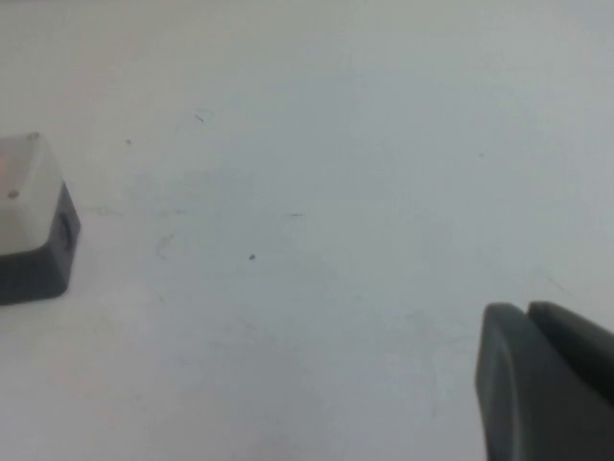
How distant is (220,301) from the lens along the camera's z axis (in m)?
0.312

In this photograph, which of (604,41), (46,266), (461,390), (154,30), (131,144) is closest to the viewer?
(461,390)

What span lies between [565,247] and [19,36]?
54.3 cm

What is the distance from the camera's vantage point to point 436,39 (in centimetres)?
52.6

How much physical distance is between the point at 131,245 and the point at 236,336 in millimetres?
102

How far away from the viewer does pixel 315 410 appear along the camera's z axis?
25.6 centimetres

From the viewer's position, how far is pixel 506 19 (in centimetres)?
54.8

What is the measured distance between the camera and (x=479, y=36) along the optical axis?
0.523m

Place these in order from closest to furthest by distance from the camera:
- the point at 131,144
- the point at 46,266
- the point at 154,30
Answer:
1. the point at 46,266
2. the point at 131,144
3. the point at 154,30

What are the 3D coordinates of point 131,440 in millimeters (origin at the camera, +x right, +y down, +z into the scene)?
(-73, 89, 255)

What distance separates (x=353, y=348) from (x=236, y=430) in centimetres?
6.7

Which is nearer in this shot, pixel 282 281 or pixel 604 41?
pixel 282 281

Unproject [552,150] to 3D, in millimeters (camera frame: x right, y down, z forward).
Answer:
(167, -57, 385)

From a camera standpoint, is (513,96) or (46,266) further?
(513,96)

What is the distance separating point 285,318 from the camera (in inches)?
11.72

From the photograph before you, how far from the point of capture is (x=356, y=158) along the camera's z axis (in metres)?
0.397

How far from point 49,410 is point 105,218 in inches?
5.35

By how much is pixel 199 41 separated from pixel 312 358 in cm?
37.9

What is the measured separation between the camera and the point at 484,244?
1.063 feet

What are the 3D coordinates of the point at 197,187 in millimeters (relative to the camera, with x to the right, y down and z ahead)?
(-68, -33, 387)

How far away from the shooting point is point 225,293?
0.316m

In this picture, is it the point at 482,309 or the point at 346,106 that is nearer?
the point at 482,309

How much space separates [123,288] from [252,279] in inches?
2.88
